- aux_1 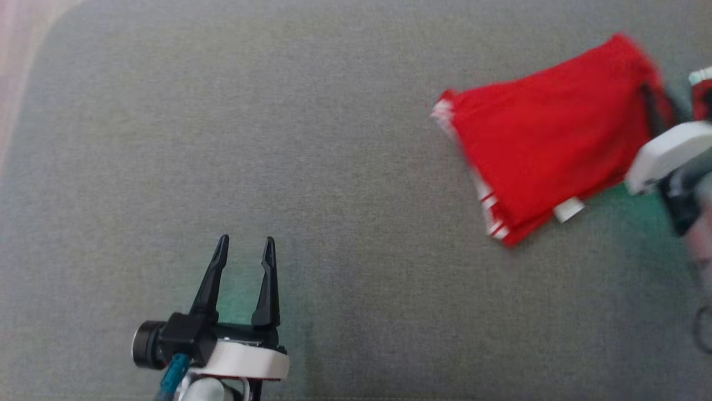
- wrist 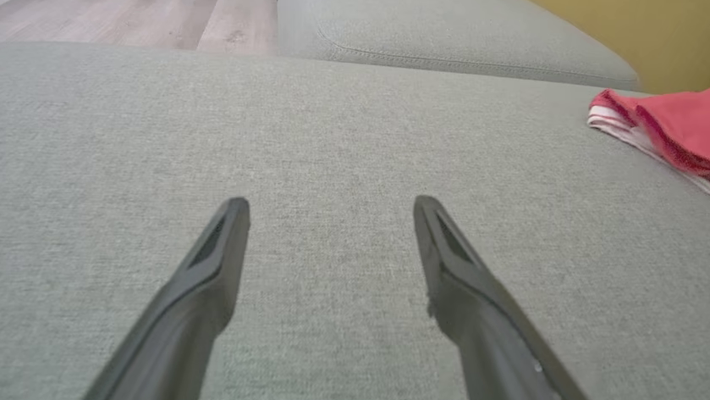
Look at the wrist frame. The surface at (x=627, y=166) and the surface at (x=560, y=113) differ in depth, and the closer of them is the surface at (x=627, y=166).
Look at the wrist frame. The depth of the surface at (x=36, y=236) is 16.0 cm.
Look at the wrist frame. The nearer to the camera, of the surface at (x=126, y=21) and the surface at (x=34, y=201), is the surface at (x=34, y=201).
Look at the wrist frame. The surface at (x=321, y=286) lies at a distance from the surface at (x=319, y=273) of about 0.6 cm.
